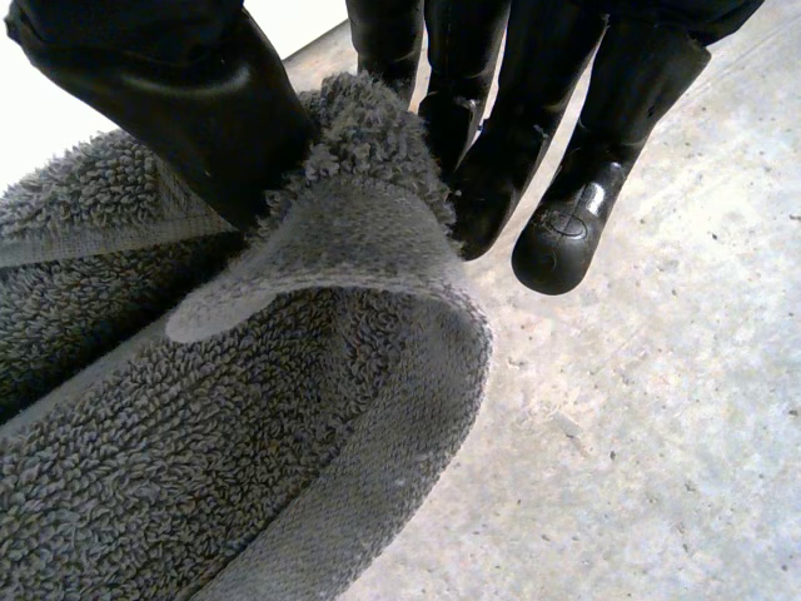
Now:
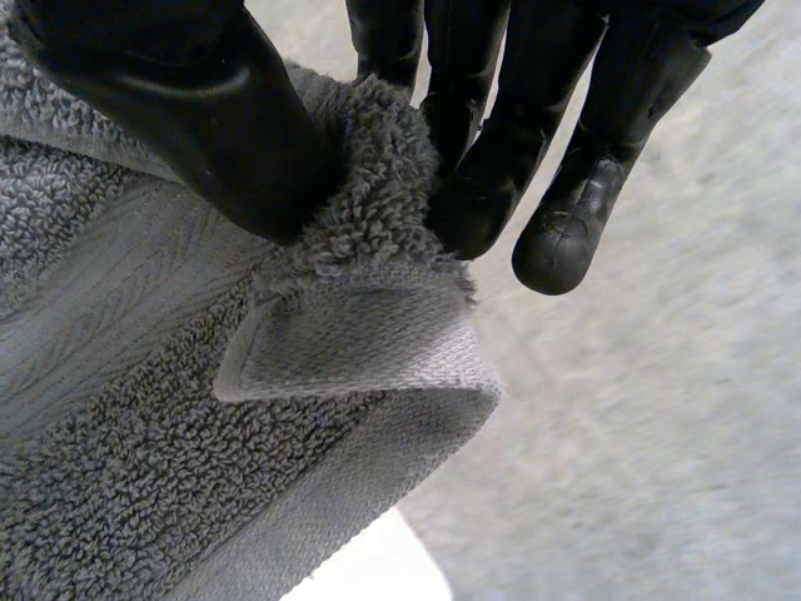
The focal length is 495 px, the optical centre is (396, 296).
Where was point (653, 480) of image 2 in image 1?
out of view
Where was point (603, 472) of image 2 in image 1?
out of view
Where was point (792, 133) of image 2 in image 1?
[670, 424]
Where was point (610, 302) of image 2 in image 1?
[543, 564]
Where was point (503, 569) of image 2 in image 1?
out of view
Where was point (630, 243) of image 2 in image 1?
[557, 508]
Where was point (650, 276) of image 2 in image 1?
[576, 540]
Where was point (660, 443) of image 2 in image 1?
out of view
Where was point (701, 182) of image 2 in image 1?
[609, 458]
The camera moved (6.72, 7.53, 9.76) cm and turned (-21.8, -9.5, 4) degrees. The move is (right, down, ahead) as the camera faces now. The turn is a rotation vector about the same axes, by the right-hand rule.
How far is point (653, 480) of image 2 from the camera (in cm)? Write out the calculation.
Match in image 1: out of view, so can't triangulate
Estimated depth: about 62.9 cm
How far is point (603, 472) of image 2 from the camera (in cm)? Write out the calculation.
Match in image 1: out of view, so can't triangulate
Estimated depth: about 64.6 cm
